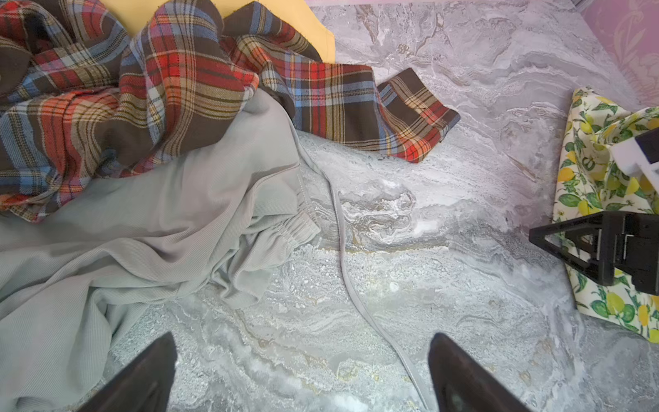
* **pixel 137,10–the grey drawstring located at 360,304 distance:** 14.9 inches
* **sensor-to-grey drawstring located at 360,304 distance:** 11.9 inches
* **the grey garment located at 122,246 depth from viewpoint:** 8.3 inches
* **depth reading for pixel 394,93:** 15.5 inches
* **estimated 3D distance, the grey garment located at 122,246 to pixel 394,93:** 14.2 inches
* **pixel 539,321 camera depth:** 14.2 inches
